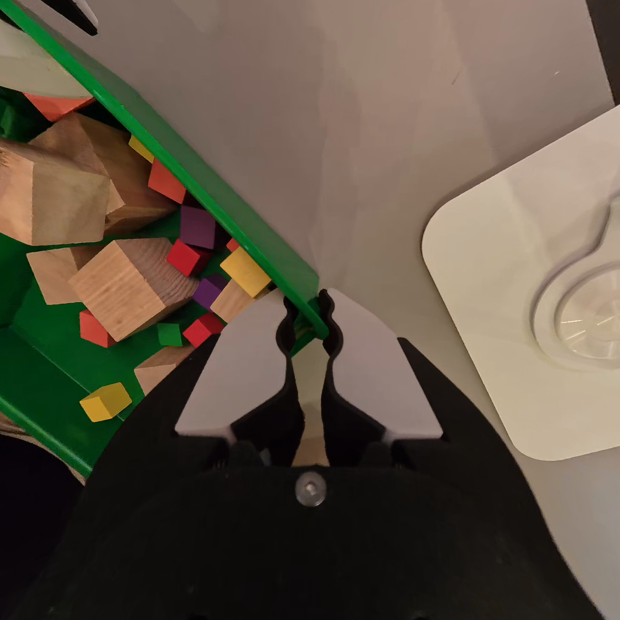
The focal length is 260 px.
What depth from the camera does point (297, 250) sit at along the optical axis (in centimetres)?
19.7

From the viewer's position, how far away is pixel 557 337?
179 millimetres

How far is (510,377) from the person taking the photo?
198 millimetres

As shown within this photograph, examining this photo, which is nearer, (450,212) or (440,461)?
(440,461)

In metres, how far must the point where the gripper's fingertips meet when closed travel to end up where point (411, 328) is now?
0.101

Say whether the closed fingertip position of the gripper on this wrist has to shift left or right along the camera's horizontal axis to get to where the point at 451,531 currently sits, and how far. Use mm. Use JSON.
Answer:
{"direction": "right", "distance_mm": 23}

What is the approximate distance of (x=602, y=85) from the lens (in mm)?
142

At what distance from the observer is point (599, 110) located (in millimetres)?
146

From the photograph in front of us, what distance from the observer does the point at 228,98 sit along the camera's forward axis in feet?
0.567

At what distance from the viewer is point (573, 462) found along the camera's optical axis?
0.215 metres

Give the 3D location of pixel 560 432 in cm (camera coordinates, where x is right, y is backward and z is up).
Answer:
(19.7, -20.5, -9.6)

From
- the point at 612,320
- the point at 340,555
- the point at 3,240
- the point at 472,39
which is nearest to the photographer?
the point at 340,555

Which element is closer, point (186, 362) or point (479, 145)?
point (186, 362)

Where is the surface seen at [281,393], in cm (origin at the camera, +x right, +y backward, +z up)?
(-0.8, -7.2, -2.3)

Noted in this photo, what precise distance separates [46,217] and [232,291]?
0.332ft

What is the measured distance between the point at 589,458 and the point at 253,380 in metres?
0.297

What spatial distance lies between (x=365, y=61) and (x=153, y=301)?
20.1 cm

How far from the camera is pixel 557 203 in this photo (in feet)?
0.521

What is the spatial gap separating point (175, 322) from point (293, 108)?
18.1 centimetres

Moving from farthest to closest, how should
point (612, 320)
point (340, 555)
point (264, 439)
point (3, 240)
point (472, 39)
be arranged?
point (3, 240) → point (612, 320) → point (472, 39) → point (264, 439) → point (340, 555)

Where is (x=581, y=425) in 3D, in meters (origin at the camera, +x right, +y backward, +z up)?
(0.209, -0.200, -0.088)

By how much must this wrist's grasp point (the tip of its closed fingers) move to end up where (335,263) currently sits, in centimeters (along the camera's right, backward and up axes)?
(1.9, -5.3, 2.5)

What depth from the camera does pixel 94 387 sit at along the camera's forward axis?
0.891ft

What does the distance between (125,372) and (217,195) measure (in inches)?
9.04

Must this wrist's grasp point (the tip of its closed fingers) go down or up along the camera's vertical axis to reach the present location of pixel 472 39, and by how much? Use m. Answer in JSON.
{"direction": "up", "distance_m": 0.141}

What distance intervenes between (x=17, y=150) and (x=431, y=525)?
0.216m

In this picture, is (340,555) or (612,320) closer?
(340,555)
